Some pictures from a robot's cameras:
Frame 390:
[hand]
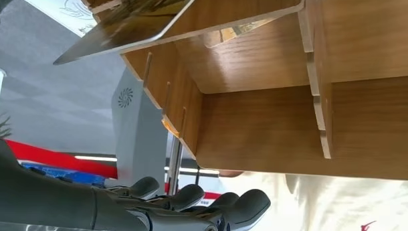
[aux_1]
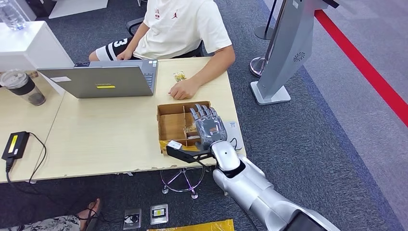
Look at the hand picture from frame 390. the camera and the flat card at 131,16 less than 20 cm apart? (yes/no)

Yes.

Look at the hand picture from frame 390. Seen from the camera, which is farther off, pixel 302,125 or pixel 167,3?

Pixel 302,125.

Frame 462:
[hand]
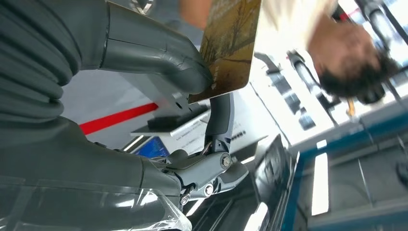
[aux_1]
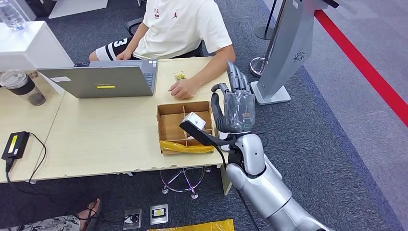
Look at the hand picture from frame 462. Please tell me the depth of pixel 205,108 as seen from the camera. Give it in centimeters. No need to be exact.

Approx. 134 cm.

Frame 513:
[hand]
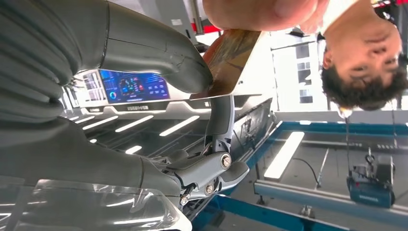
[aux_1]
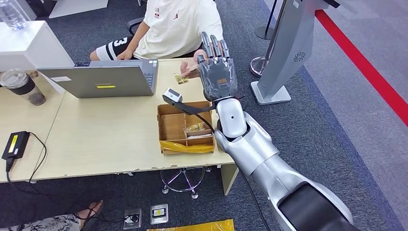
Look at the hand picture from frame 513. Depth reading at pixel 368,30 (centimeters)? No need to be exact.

Approx. 58 cm.

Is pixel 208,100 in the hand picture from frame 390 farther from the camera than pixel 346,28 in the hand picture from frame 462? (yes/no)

No.

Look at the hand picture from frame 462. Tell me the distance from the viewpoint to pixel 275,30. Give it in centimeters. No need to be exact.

Approx. 70 cm.

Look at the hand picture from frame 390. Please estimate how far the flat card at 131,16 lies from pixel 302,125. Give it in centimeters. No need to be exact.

Approx. 14 cm.

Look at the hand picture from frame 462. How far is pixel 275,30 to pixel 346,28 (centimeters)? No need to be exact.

Approx. 23 cm.

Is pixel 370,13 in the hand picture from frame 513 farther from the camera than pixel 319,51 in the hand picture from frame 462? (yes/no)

No.

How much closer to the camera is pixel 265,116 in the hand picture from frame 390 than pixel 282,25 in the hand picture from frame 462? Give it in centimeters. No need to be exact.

47 cm.

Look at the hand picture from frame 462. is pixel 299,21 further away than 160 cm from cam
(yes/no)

No.

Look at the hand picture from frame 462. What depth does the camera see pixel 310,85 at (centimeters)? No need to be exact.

Approx. 182 cm.

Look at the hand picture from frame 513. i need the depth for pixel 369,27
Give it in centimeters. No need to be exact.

Approx. 58 cm.

